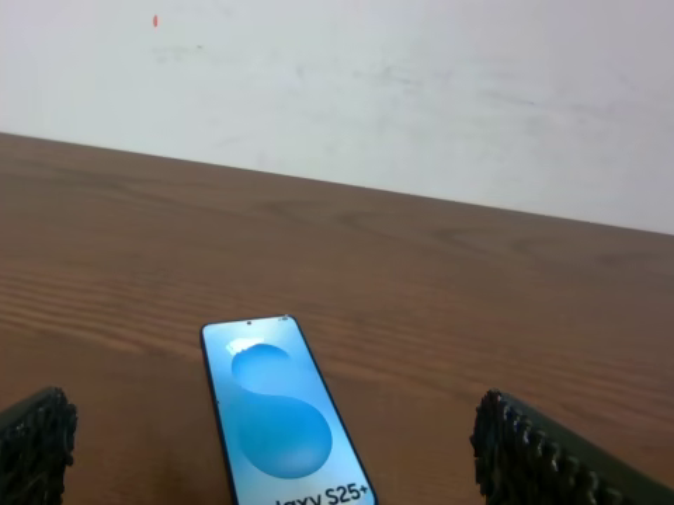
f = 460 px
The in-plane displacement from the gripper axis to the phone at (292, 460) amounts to 1 centimetre right and 14 centimetres down.
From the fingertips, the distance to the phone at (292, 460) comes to 18 centimetres.
